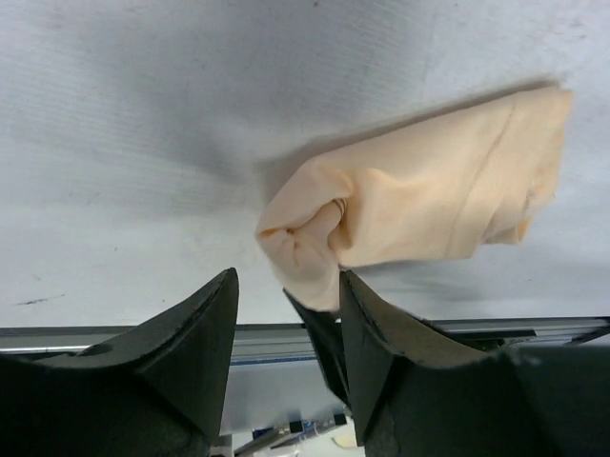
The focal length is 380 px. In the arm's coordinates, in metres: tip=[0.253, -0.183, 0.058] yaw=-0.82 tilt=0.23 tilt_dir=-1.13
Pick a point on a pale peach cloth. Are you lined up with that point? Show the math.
Pale peach cloth: pixel (445, 185)
Spot straight below the gripper: (278, 218)
Gap right in the picture: about 0.079 m
Gap up in the picture: about 0.001 m
Picture right, in the arm's axes = (cos(yaw), sin(yaw)) = (cos(-0.82), sin(-0.82)) = (0.682, -0.731)
Picture up, in the arm's axes = (-sin(yaw), cos(yaw)) = (0.731, 0.682)
Move = gap right * picture right + gap up * picture up = 0.079 * (0.682, -0.731) + 0.001 * (0.731, 0.682) = (0.055, -0.057) m
Target = tip + move = (0.253, -0.183) + (0.055, -0.057) = (0.308, -0.240) m
Distance to move = sqrt(0.055^2 + (-0.057)^2) = 0.079 m
Lined up (within 0.02 m)? 0.079 >= 0.02, so no
